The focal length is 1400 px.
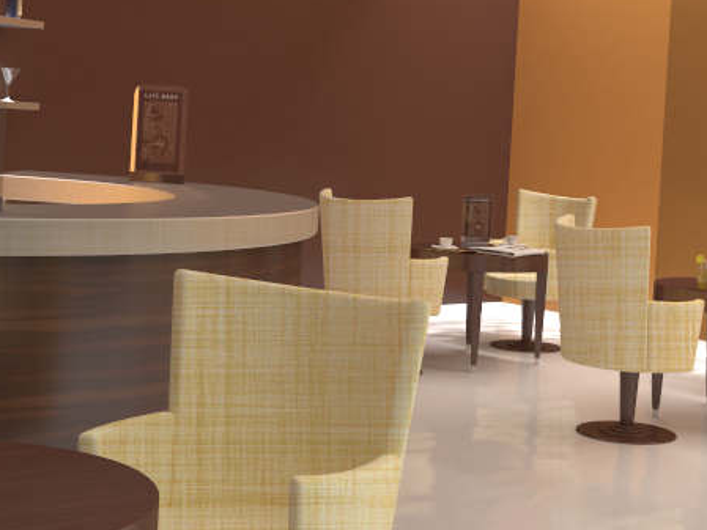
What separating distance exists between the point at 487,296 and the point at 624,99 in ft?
6.29

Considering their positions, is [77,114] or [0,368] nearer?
[0,368]

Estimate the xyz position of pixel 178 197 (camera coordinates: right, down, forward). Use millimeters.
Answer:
(-620, -245, 5054)

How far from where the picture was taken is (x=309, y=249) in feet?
31.2

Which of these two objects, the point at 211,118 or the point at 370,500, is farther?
the point at 211,118

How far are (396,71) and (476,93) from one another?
2.61 ft

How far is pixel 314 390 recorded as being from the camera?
3.47 meters

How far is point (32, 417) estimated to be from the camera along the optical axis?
3898 mm

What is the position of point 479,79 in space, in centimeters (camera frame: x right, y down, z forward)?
(94, -138, 1032)

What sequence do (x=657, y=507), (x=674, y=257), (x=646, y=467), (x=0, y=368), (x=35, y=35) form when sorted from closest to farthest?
(x=0, y=368) → (x=657, y=507) → (x=646, y=467) → (x=35, y=35) → (x=674, y=257)

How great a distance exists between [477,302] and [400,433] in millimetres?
4980

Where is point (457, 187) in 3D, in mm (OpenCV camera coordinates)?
(769, -570, 10308)

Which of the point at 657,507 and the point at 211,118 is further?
the point at 211,118

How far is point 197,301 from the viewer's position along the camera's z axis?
3490 millimetres

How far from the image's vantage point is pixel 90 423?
13.1ft

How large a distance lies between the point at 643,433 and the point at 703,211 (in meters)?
2.92

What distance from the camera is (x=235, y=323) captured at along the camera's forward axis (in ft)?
11.5

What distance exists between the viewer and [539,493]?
18.1ft

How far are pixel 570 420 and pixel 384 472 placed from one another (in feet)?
13.1

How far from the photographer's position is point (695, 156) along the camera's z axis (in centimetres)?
915

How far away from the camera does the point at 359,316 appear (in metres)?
3.40

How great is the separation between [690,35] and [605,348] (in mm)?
3585

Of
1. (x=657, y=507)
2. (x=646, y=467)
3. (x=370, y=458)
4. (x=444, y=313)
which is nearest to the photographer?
(x=370, y=458)
